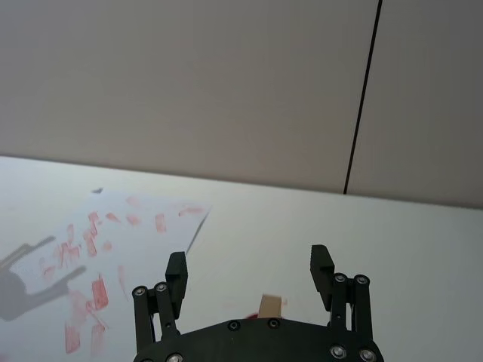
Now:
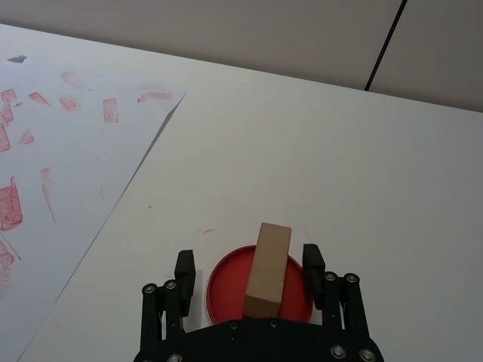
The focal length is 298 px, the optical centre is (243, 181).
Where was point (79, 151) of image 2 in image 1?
[141, 253]
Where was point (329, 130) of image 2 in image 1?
[316, 227]
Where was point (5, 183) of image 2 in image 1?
[96, 277]
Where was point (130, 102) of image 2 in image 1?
[173, 216]
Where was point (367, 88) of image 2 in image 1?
[345, 192]
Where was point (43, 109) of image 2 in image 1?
[116, 225]
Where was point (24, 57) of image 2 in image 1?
[101, 189]
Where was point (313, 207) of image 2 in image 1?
[304, 284]
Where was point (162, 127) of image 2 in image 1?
[196, 233]
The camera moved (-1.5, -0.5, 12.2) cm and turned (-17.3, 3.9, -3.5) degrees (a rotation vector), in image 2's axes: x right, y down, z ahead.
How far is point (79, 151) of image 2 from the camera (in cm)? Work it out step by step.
In image 1: (141, 253)
Lens distortion: small
Without the rotation = (141, 253) rotated by (17.3, -3.9, 3.5) degrees = (119, 155)
Parallax in x = 119 - 79 = 40 px
Pixels from centre = 119 - 243 = -124 px
Depth = (focal length * move right - pixels from centre * move ahead) / parallax = (298 * (-1.5) - (-124) * 12.2) / 40 = (-447 - (-1512.8)) / 40 = 1065.8 / 40 = 26.6 cm
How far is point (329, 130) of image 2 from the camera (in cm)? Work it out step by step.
In image 1: (316, 227)
Lens distortion: small
Without the rotation = (316, 227) rotated by (17.3, -3.9, 3.5) degrees = (294, 140)
Parallax in x = 294 - 329 = -35 px
Pixels from centre = 294 - 243 = 51 px
Depth = (focal length * move right - pixels from centre * move ahead) / parallax = (298 * (-1.5) - 51 * 12.2) / (-35) = (-447 - 622.2) / (-35) = -1069.2 / (-35) = 30.5 cm
